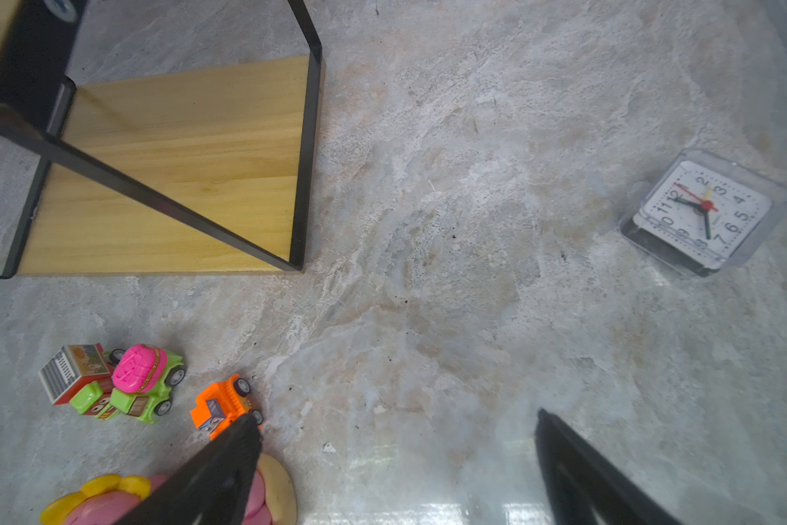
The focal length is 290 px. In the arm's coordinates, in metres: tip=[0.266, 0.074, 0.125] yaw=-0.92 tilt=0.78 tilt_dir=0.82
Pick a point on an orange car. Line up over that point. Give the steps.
Orange car: at (222, 405)
Going straight down, the gripper lands at: (422, 391)
Error right in the picture ~ -0.131 m
Error up in the picture ~ -0.007 m
Picture right, in the arm's axes = (cos(yaw), sin(yaw)) = (cos(-0.92), sin(-0.92)) = (0.606, -0.796)
Picture up, in the arm's axes = (-sin(yaw), cos(yaw)) = (0.796, 0.606)
Move = error right * picture right + error up * picture up = -0.131 * (0.606, -0.796) + (-0.007) * (0.796, 0.606) = (-0.085, 0.100) m
Target = tip + move = (0.266, 0.074) + (-0.085, 0.100) = (0.181, 0.174) m
Length of the move = sqrt((-0.085)**2 + 0.100**2) = 0.131 m
Lined up already (within 0.02 m)? 0.131 >= 0.02, so no
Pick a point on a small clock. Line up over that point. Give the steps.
Small clock: at (704, 213)
Going straight down, the gripper lands at: (422, 391)
Error right in the picture ~ 0.177 m
Error up in the picture ~ 0.098 m
Picture right, in the arm's axes = (cos(yaw), sin(yaw)) = (cos(-0.92), sin(-0.92)) = (0.606, -0.796)
Picture up, in the arm's axes = (-sin(yaw), cos(yaw)) = (0.796, 0.606)
Move = error right * picture right + error up * picture up = 0.177 * (0.606, -0.796) + 0.098 * (0.796, 0.606) = (0.185, -0.082) m
Target = tip + move = (0.266, 0.074) + (0.185, -0.082) = (0.451, -0.008) m
Length of the move = sqrt(0.185**2 + (-0.082)**2) = 0.202 m
Lined up already (within 0.02 m)? 0.202 >= 0.02, so no
